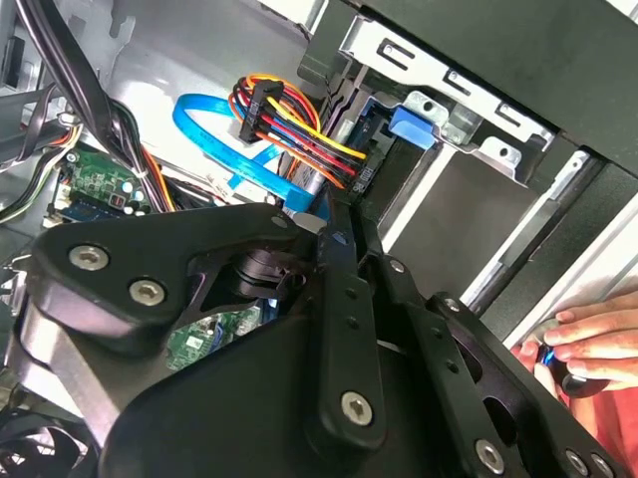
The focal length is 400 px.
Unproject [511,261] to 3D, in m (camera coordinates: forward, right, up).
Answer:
(0.161, 0.080, -0.010)

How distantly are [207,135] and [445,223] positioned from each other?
15.1cm

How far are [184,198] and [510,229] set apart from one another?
18.9 cm

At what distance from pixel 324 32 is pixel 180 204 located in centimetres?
16.6

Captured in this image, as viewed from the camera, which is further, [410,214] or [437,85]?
[410,214]

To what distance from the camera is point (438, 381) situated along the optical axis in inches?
3.00

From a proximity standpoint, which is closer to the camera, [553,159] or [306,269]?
[306,269]

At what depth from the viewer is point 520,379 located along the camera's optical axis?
9.6 centimetres

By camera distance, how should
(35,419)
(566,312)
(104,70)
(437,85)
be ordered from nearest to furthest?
(437,85) → (104,70) → (35,419) → (566,312)

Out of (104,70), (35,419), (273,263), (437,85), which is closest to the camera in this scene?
(273,263)

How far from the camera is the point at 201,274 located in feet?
0.300

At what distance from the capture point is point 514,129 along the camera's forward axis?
138 millimetres

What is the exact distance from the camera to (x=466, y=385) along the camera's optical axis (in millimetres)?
79

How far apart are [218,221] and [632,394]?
66.7 cm

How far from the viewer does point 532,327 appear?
39.7 centimetres

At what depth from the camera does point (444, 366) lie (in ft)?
0.266

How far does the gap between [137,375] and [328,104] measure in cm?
19.1

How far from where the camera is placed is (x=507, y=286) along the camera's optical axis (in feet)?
0.524

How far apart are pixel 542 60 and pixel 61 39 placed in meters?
0.178

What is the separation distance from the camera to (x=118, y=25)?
214mm

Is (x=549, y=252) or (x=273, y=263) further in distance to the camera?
(x=549, y=252)

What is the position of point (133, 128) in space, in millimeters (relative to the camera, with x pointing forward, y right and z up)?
(226, -106, 62)

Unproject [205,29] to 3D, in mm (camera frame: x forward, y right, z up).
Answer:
(268, -76, 142)
